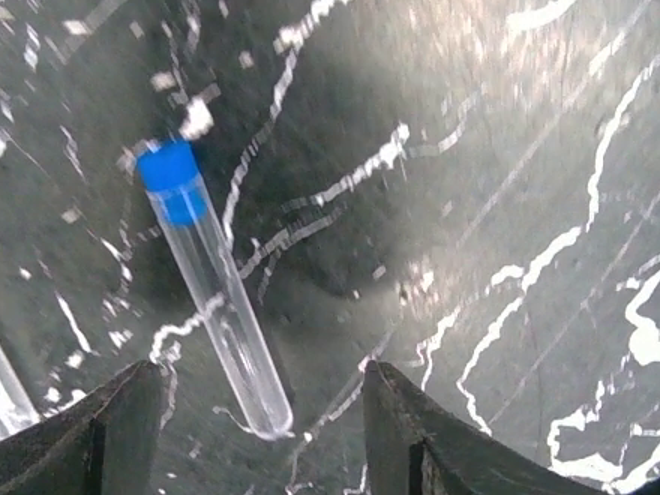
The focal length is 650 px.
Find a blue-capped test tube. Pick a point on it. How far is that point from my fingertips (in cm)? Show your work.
Where the fingertips would meet: pixel (257, 374), depth ≈ 14.9 cm
Blue-capped test tube: pixel (170, 170), depth ≈ 14.6 cm
Forward = object depth - fingertip depth = 14.6 - 14.9 = -0.3 cm
Right of the fingertips ≈ -2.0 cm
Down from the fingertips ≈ -4.6 cm
Straight-line distance = sqrt(forward^2 + right^2 + down^2) = sqrt((-0.3)^2 + (-2.0)^2 + (-4.6)^2) = 5.0 cm
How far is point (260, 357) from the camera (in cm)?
17.7
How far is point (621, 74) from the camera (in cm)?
14.3
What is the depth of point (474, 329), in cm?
17.3
